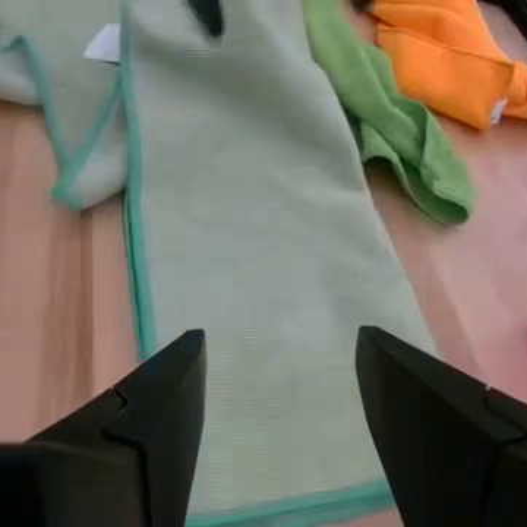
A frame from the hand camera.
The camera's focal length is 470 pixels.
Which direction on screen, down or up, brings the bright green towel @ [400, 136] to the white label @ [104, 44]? Up
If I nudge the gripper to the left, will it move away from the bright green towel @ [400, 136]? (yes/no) Yes
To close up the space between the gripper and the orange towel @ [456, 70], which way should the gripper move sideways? Right
